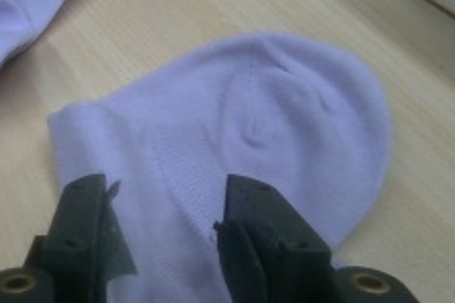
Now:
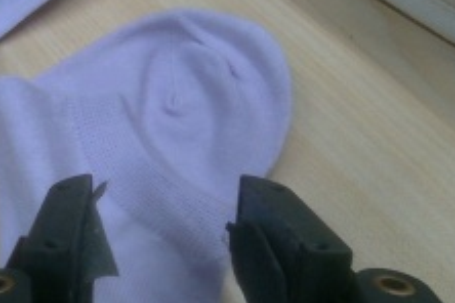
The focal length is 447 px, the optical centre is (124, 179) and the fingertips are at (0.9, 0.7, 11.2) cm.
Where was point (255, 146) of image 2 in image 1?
[350, 186]
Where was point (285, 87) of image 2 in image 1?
[384, 123]
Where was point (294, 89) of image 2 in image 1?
[391, 125]
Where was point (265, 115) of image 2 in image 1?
[359, 153]
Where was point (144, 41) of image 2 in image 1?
[222, 65]
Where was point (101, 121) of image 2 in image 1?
[182, 152]
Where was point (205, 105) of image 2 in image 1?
[291, 137]
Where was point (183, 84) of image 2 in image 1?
[264, 113]
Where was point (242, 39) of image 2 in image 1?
[334, 69]
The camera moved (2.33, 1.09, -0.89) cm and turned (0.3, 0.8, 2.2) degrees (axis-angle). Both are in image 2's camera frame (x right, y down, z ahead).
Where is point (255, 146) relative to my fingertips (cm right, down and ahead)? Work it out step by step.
Same point in image 1: (350, 186)
Lens distortion: small
Without the rotation = (350, 186) rotated by (-0.3, -0.8, -2.2) degrees = (342, 180)
Disparity in x = 342 - 255 = 87 px
Pixels from centre = 342 - 124 = 218 px
Depth = (focal length * move right - pixels from centre * move ahead) / disparity = (447 * 2.33 - 218 * (-0.89)) / 87 = (1041.51 - (-194.02)) / 87 = 1235.53 / 87 = 14.2 cm
Right of the camera = (x - centre x) * depth / focal length = (255 - 124) * 14.2 / 447 = 4.2 cm
Down from the camera = (y - centre y) * depth / focal length = (146 - 179) * 14.2 / 447 = -1.0 cm
From the fingertips = (right, down, depth) - fingertips = (4.2, -1.0, 14.2) - (0.9, 0.7, 11.2) = (3.3, -1.7, 3.0) cm
Between the fingers? no
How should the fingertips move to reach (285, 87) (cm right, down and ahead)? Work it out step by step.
Same point in image 1: (384, 123)
Lens distortion: small
Without the rotation = (384, 123) rotated by (-0.3, -0.8, -2.2) degrees = (373, 116)
Disparity in x = 373 - 285 = 88 px
Pixels from centre = 373 - 124 = 249 px
Depth = (focal length * move right - pixels from centre * move ahead) / disparity = (447 * 2.33 - 249 * (-0.89)) / 88 = (1041.51 - (-221.61)) / 88 = 1263.12 / 88 = 14.4 cm
Right of the camera = (x - centre x) * depth / focal length = (285 - 124) * 14.4 / 447 = 5.2 cm
Down from the camera = (y - centre y) * depth / focal length = (87 - 179) * 14.4 / 447 = -3.0 cm
From the fingertips = (right, down, depth) - fingertips = (5.2, -3.0, 14.4) - (0.9, 0.7, 11.2) = (4.3, -3.7, 3.2) cm
Between the fingers? no
